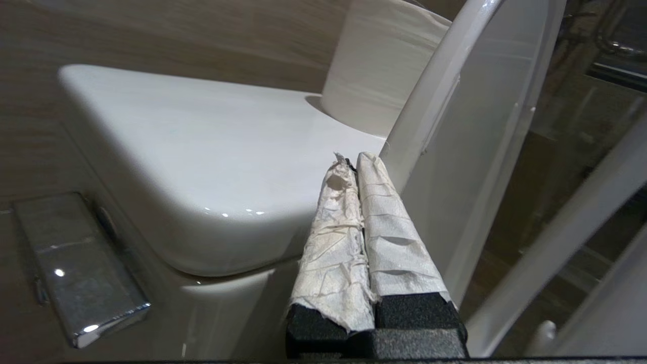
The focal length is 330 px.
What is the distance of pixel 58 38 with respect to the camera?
0.264m

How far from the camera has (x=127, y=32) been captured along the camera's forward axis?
30.2 centimetres

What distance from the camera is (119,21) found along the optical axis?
29.2 centimetres

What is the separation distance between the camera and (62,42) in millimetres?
267

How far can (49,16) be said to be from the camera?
253mm
